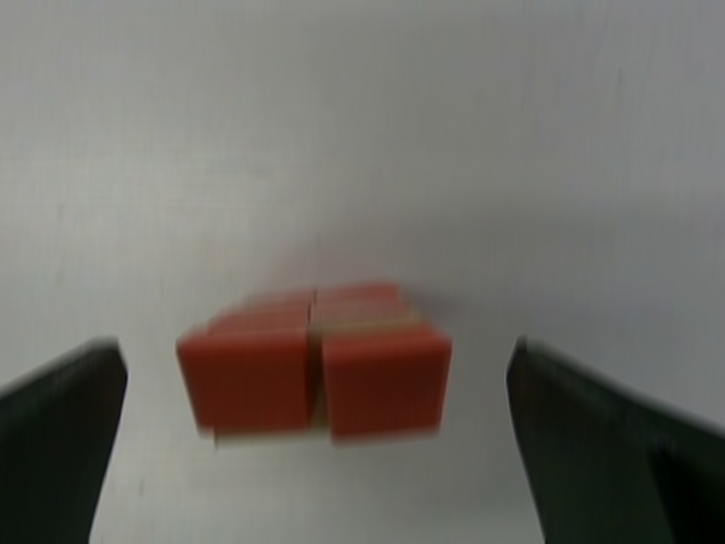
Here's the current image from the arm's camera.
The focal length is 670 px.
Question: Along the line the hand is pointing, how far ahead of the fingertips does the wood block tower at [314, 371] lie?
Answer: About 0.7 cm.

